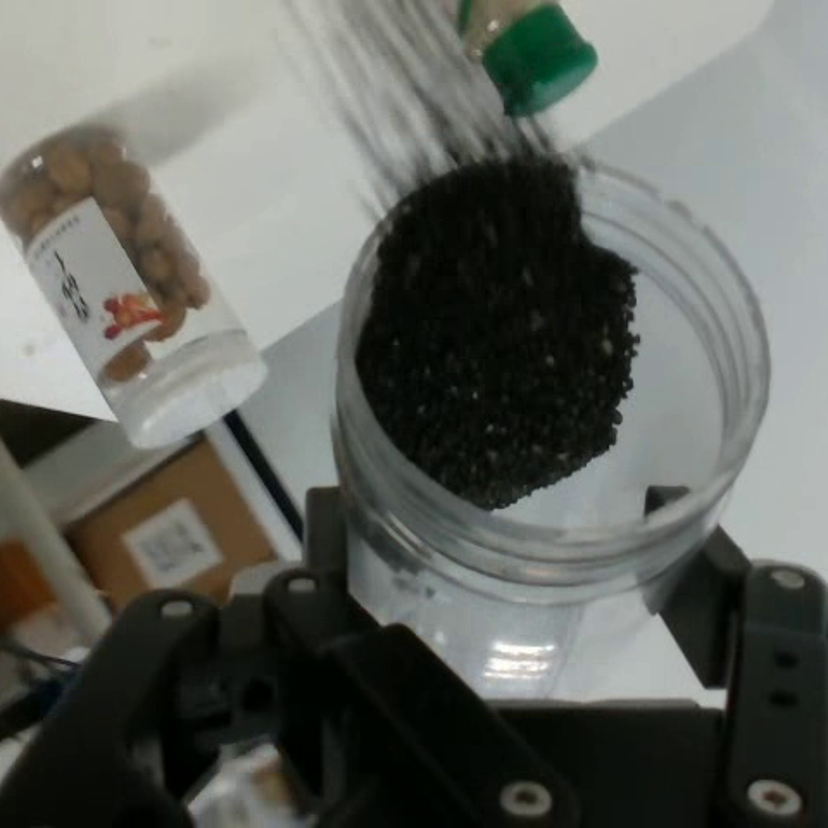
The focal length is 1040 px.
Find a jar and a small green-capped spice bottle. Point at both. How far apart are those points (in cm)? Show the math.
Jar: at (157, 337), depth ≈ 40.3 cm
Small green-capped spice bottle: at (526, 42), depth ≈ 36.2 cm
Gap across the image ≈ 16.7 cm
Depth gap = 40.3 − 36.2 = 4.1 cm
Distance = √(gap across the image² + depth gap²) = √(16.7² + 4.1²) = 17.2 cm
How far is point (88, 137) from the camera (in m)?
0.425
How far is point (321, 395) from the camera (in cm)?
115.0
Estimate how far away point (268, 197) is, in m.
0.586
